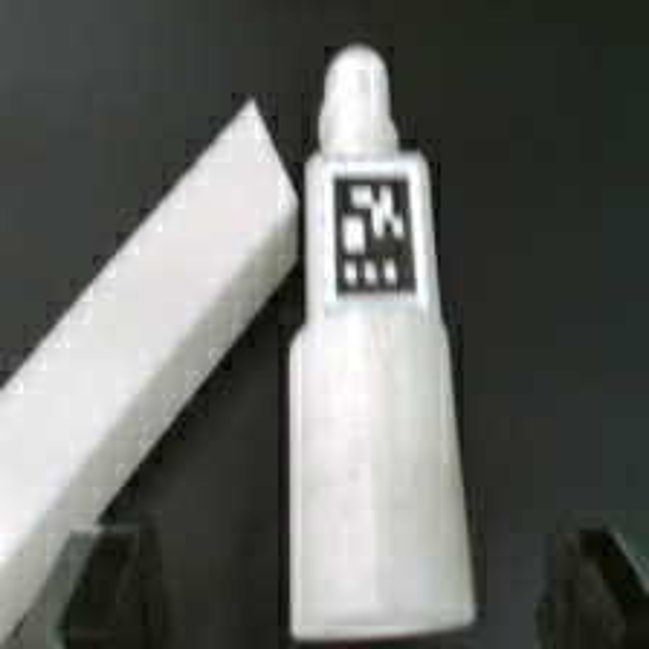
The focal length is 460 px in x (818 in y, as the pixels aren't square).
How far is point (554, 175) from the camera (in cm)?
15.9
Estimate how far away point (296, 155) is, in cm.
15.4
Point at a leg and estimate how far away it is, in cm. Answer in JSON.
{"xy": [378, 378], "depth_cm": 10.3}
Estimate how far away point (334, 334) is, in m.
0.11
